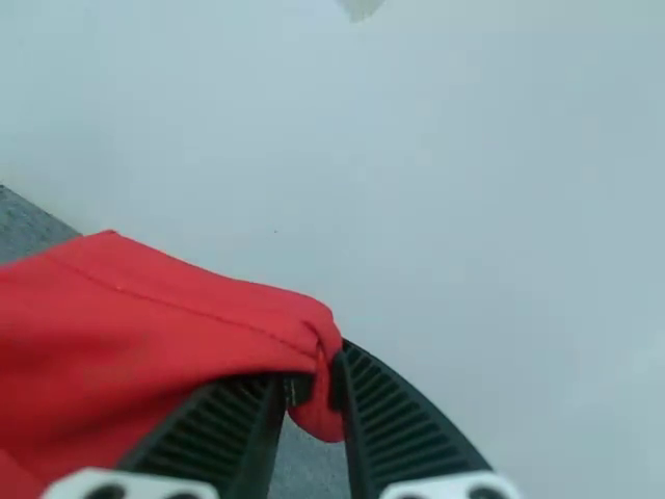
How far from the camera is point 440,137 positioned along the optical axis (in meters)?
0.428

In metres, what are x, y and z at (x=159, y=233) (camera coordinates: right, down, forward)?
(-0.189, -0.017, 0.486)

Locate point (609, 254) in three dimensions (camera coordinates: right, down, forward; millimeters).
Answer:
(266, 4, 468)

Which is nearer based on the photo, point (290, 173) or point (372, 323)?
point (290, 173)

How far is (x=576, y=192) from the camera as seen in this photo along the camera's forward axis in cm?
43.8

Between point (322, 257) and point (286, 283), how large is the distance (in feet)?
0.180

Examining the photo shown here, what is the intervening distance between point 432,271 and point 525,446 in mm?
318

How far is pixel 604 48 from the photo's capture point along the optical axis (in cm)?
40.1

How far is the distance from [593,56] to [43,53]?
1.537ft

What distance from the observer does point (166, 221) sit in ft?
1.572

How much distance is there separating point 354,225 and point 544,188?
0.597ft

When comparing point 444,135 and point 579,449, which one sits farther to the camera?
point 579,449

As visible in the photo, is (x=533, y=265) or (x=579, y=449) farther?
(x=579, y=449)

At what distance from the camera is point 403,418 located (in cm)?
9.4

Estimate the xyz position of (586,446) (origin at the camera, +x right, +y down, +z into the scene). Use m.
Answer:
(0.316, 0.254, 0.607)

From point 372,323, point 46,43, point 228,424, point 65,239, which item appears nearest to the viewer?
point 228,424

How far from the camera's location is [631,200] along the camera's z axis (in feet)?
1.439

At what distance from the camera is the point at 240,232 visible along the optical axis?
19.02 inches

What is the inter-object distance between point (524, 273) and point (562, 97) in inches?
6.92

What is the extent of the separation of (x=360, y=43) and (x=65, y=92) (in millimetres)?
260

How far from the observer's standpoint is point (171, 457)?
82mm

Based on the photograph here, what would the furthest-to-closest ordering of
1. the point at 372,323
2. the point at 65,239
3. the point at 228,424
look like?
the point at 372,323 > the point at 65,239 > the point at 228,424

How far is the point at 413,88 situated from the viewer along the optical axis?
1.367 feet
